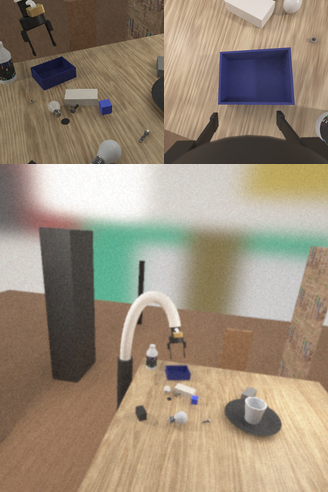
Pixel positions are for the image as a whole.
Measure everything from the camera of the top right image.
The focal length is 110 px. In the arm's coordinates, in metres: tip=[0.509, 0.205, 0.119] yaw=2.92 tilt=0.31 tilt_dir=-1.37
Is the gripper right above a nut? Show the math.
Nut: at (313, 38)
Going straight down, the gripper lands at: (251, 111)
Gap right in the image ≈ 0.127 m
Gap up in the image ≈ 0.136 m
Image right, in the arm's axes = (cos(yaw), sin(yaw)) = (cos(2.92), sin(2.92)) = (-0.976, 0.220)
Image up, in the arm's axes = (-sin(yaw), cos(yaw)) = (-0.220, -0.976)
Move = gap right × image right + gap up × image up = 0.127 × (-0.976, 0.220) + 0.136 × (-0.220, -0.976) = (-0.154, -0.105) m
Target = tip + move = (0.509, 0.205) + (-0.154, -0.105) = (0.355, 0.100) m
Distance to move = √((-0.154)² + (-0.105)²) = 0.186 m
Lined up (within 0.02 m)? 0.186 ≥ 0.02, so no
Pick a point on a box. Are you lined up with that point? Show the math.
Box: at (252, 10)
Going straight down, the gripper lands at: (251, 111)
Gap right in the image ≈ 0.010 m
Gap up in the image ≈ 0.195 m
Image right, in the arm's axes = (cos(yaw), sin(yaw)) = (cos(2.92), sin(2.92)) = (-0.976, 0.220)
Image up, in the arm's axes = (-sin(yaw), cos(yaw)) = (-0.220, -0.976)
Move = gap right × image right + gap up × image up = 0.010 × (-0.976, 0.220) + 0.195 × (-0.220, -0.976) = (-0.053, -0.188) m
Target = tip + move = (0.509, 0.205) + (-0.053, -0.188) = (0.456, 0.017) m
Distance to move = √((-0.053)² + (-0.188)²) = 0.195 m
Lined up (within 0.02 m)? 0.195 ≥ 0.02, so no
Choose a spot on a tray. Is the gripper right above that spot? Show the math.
Tray: at (256, 77)
Going straight down, the gripper lands at: (251, 111)
Gap right in the image ≈ 0.011 m
Gap up in the image ≈ 0.065 m
Image right, in the arm's axes = (cos(yaw), sin(yaw)) = (cos(2.92), sin(2.92)) = (-0.976, 0.220)
Image up, in the arm's axes = (-sin(yaw), cos(yaw)) = (-0.220, -0.976)
Move = gap right × image right + gap up × image up = 0.011 × (-0.976, 0.220) + 0.065 × (-0.220, -0.976) = (-0.025, -0.061) m
Target = tip + move = (0.509, 0.205) + (-0.025, -0.061) = (0.484, 0.144) m
Distance to move = √((-0.025)² + (-0.061)²) = 0.066 m
Lined up (within 0.02 m)? 0.066 ≥ 0.02, so no
